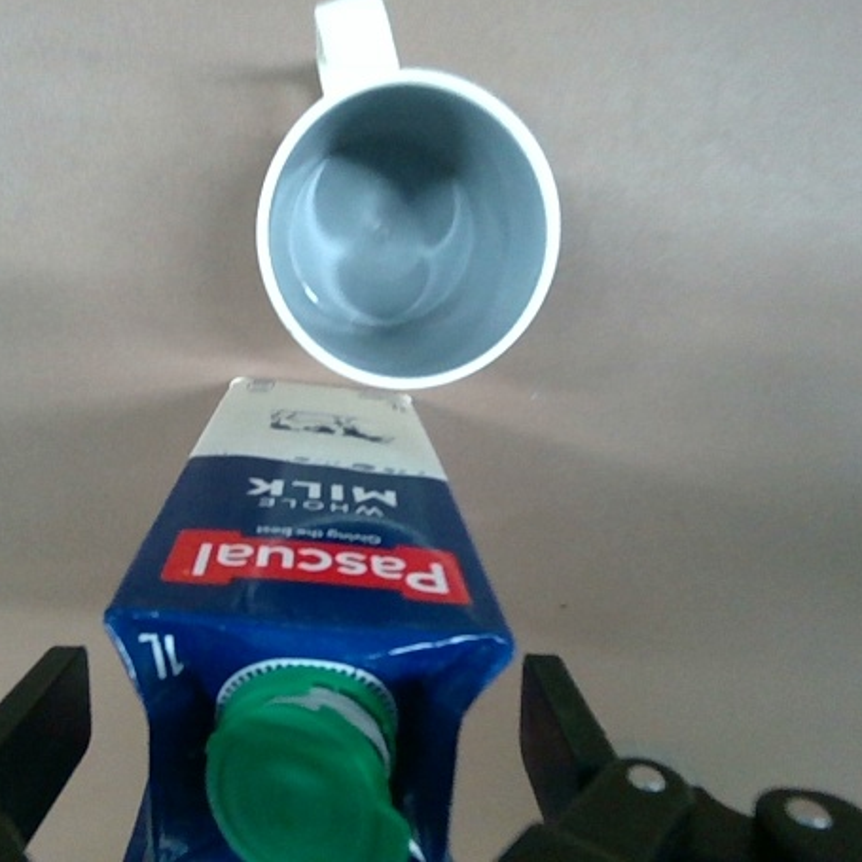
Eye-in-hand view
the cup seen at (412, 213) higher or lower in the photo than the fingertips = higher
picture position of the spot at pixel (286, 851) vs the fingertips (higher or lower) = lower
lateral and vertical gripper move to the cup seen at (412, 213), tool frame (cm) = 3.3 to the right, 12.9 up
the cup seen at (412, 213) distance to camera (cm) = 28.4
